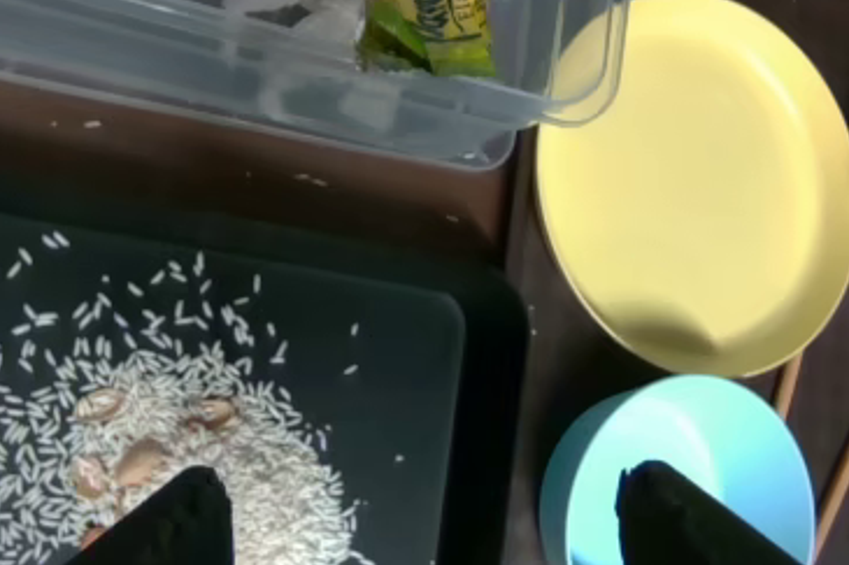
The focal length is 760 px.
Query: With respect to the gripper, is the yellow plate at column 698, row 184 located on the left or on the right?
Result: right
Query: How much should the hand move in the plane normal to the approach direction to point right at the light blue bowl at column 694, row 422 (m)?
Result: 0.12 right / 0.15 down
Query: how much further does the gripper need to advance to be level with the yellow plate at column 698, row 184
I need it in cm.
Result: 28
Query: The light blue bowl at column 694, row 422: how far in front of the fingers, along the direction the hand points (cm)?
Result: 19
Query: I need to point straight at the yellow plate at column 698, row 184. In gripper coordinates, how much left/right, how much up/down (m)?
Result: 0.14 right / 0.07 down
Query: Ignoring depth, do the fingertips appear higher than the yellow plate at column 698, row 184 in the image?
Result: no
